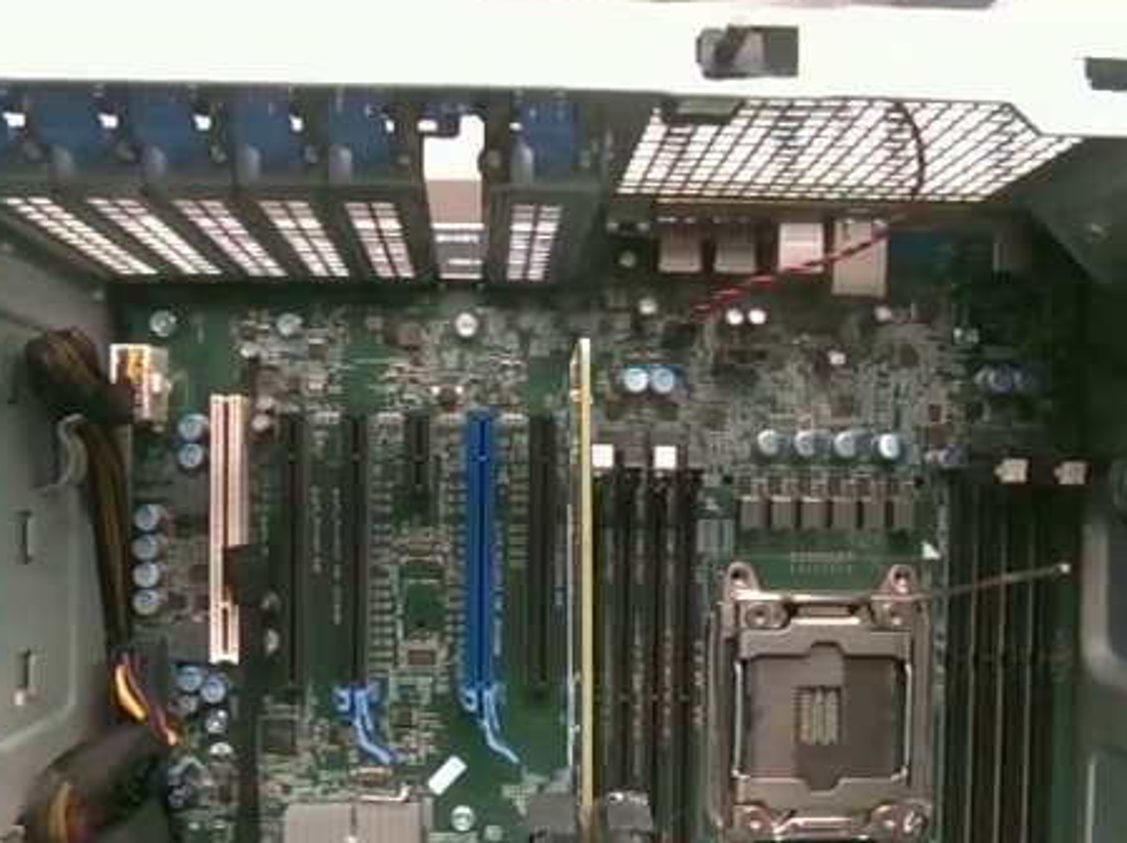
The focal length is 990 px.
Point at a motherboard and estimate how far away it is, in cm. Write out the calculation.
Location: (483, 548)
Edges: (134, 599), (1073, 599)
Apparent size = 1073 - 134 = 939 px
Real size: about 31.8 cm
Distance = focal length * real size / apparent size = 990 * 31.8 / 939 = 33.5 cm
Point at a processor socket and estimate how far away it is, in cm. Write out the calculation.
Location: (817, 718)
Edges: (817, 593), (817, 839)
Apparent size = 839 - 593 = 246 px
Real size: about 8.3 cm
Distance = focal length * real size / apparent size = 990 * 8.3 / 246 = 33.4 cm
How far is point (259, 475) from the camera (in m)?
0.328
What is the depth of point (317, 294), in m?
0.328
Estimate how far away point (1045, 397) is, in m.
0.339
